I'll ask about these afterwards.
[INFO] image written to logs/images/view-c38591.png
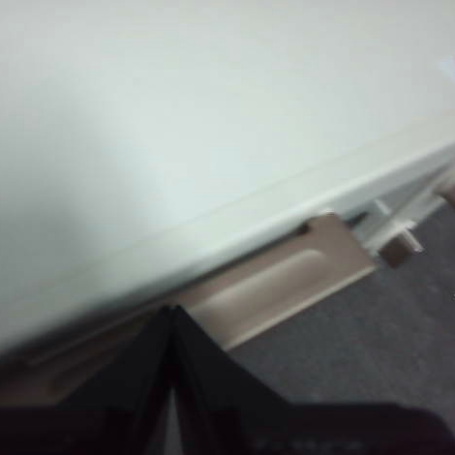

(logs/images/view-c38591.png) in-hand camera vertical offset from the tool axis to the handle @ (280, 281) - Up by 0.004 m
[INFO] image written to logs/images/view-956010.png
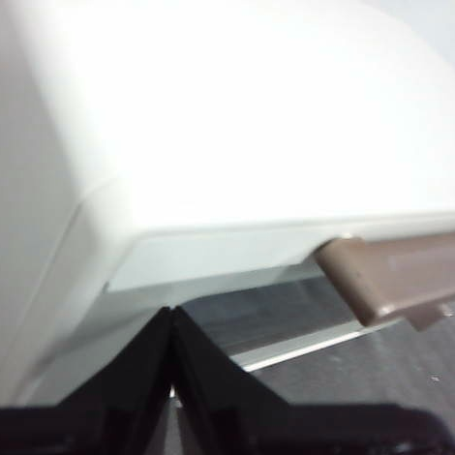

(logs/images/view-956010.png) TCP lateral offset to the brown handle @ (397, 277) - Right by 0.071 m
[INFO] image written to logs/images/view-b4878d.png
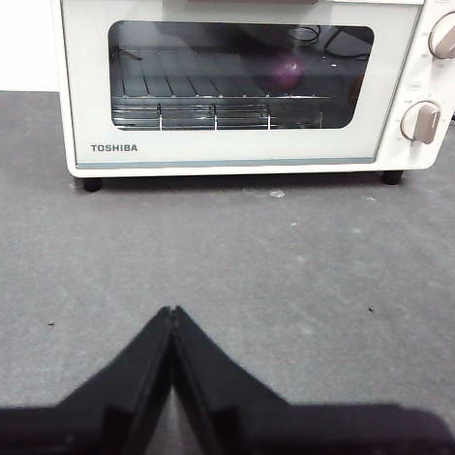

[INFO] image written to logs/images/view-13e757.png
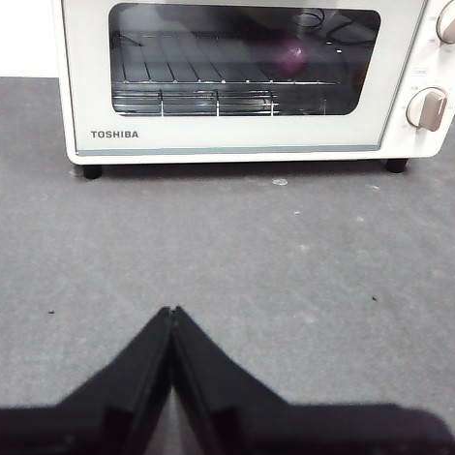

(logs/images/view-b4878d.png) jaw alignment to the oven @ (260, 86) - Right by 0.077 m / up by 0.056 m
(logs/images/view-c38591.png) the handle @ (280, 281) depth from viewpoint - 0.148 m
